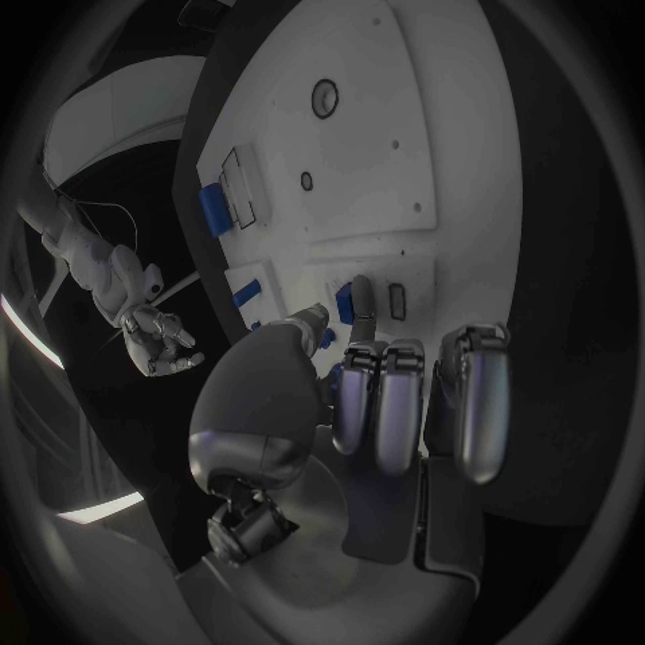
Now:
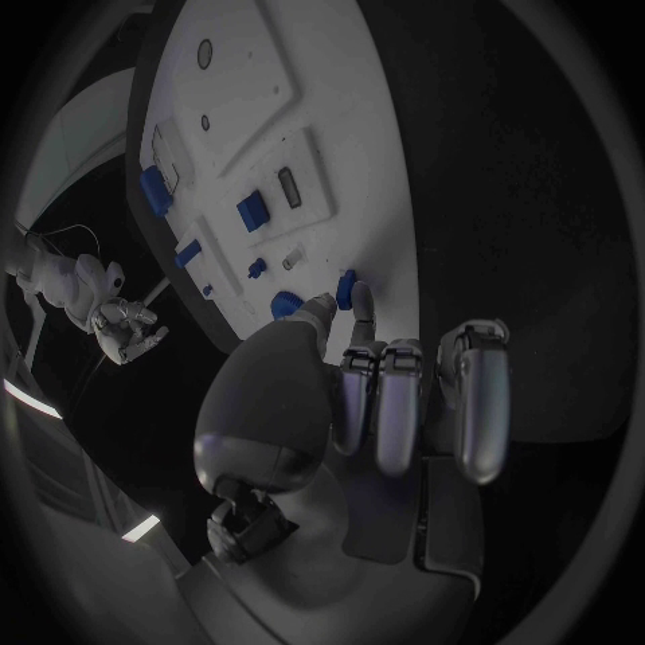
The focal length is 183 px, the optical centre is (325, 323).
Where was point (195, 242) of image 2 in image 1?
[255, 283]
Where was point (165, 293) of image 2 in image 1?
[192, 288]
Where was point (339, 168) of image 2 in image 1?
[449, 307]
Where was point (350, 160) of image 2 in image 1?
[461, 306]
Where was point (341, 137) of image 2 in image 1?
[461, 284]
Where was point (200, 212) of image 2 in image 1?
[268, 257]
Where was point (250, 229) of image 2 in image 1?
[344, 322]
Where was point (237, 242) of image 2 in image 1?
[307, 305]
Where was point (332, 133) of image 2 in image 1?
[454, 276]
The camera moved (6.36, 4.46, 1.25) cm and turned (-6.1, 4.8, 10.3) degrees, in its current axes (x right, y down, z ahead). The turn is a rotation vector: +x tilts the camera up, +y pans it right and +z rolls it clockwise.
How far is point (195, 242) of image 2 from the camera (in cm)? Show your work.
Same point in image 1: (255, 283)
Lens distortion: too large to triangulate
Depth ~ 21.5 cm
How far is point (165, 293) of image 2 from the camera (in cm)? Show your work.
Same point in image 1: (192, 288)
Lens distortion: too large to triangulate
Depth ~ 119.4 cm
